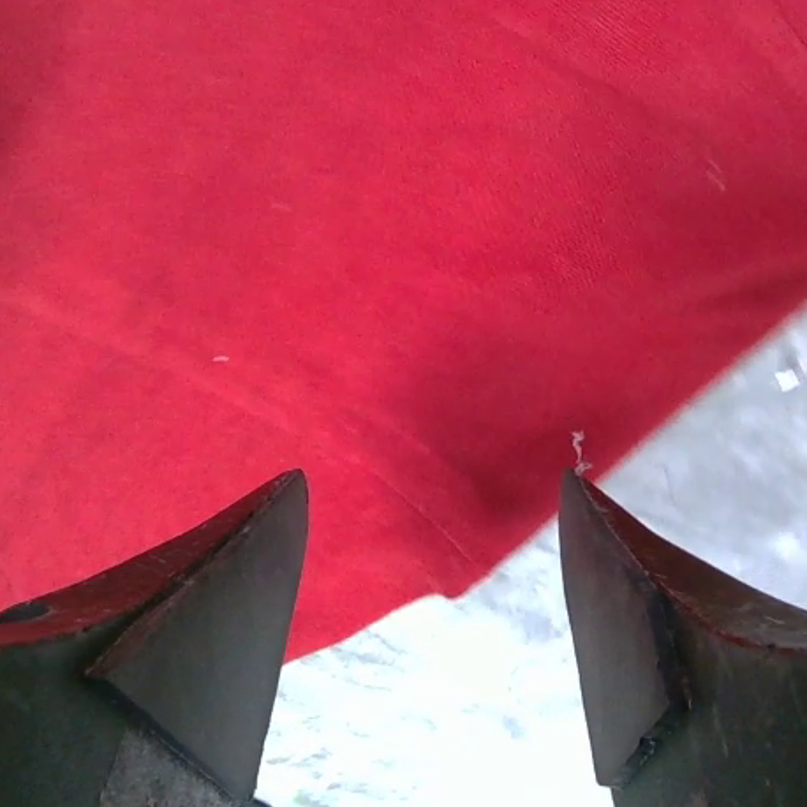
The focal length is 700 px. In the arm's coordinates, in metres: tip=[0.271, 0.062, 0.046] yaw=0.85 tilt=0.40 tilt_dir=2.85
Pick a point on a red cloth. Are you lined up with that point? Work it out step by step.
Red cloth: pixel (473, 221)
Going straight down, the gripper lands at: (459, 408)
Gap right in the image ~ 0.004 m
Gap up in the image ~ 0.049 m
Image right, in the arm's axes = (cos(yaw), sin(yaw)) = (cos(0.85), sin(0.85)) = (0.660, 0.751)
Image up, in the arm's axes = (-sin(yaw), cos(yaw)) = (-0.751, 0.660)
Move = gap right * image right + gap up * image up = 0.004 * (0.660, 0.751) + 0.049 * (-0.751, 0.660) = (-0.034, 0.035) m
New position = tip + move = (0.271, 0.062) + (-0.034, 0.035) = (0.237, 0.097) m
Length of the move = sqrt((-0.034)**2 + 0.035**2) = 0.049 m
Lined up (within 0.02 m)? 0.049 >= 0.02, so no
